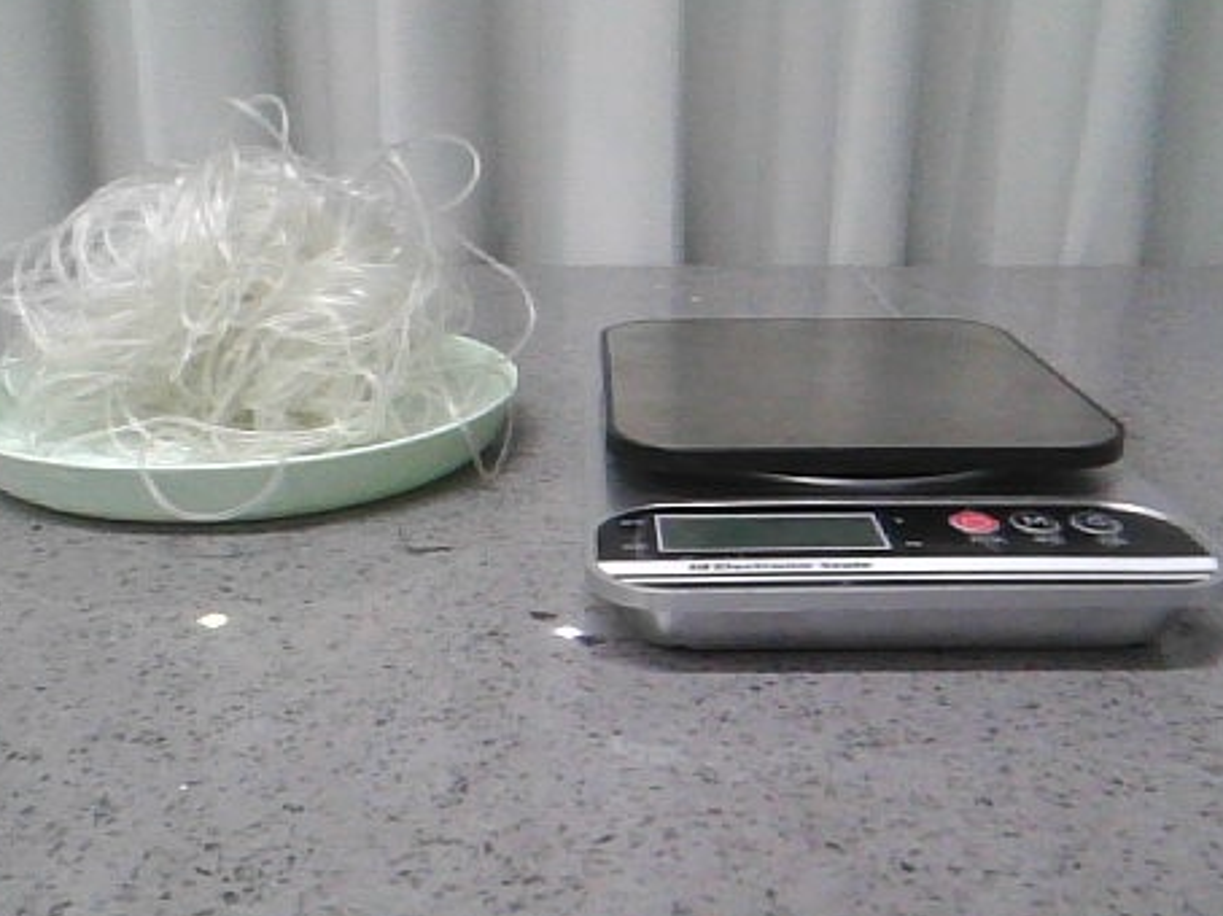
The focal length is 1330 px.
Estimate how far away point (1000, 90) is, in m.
0.795
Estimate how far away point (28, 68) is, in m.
0.749
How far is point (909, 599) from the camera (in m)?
0.285
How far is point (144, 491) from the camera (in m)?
0.364
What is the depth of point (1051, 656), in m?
0.301
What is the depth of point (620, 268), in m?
0.765
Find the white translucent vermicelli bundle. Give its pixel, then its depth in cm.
(181, 319), 41.1 cm
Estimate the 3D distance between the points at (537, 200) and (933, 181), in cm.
23.9
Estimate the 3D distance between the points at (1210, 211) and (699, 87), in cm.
32.4
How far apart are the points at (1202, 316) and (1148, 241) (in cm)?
6.5
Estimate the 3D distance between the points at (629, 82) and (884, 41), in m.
0.140
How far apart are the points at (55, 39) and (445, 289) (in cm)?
26.2
